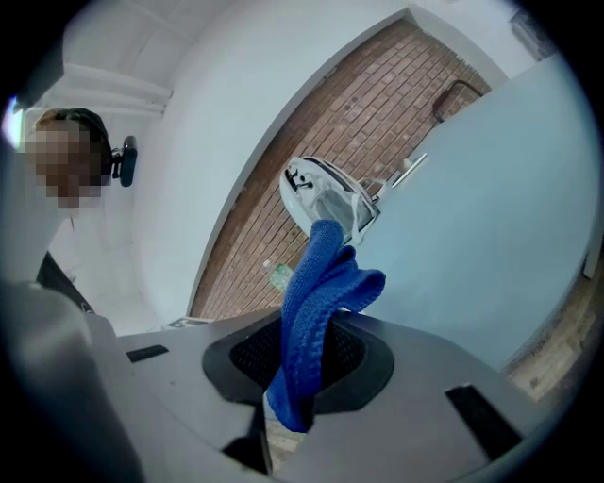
What distance is the cloth at (x=316, y=310) from the camera at? No need to be exact. Don't use digits.
Eight centimetres
When you look at this photo, can you tell me which of the two, the point at (x=242, y=163) or the point at (x=240, y=336), is positioned farther away from the camera that took it?
The point at (x=242, y=163)
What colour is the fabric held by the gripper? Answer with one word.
Blue
distance from camera to the point at (x=241, y=284)? No need to be exact. Don't use digits.
One hundred nineteen centimetres
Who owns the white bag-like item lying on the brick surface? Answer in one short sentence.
The photo doesn't show who owns it, so I can't tell.
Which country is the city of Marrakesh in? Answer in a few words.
It is in Morocco.
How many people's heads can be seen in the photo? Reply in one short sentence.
There is one head in view.
